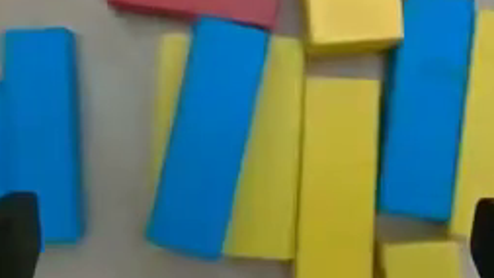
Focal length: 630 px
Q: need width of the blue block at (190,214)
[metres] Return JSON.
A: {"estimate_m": 0.024}
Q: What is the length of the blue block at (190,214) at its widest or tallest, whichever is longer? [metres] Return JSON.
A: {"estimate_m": 0.076}
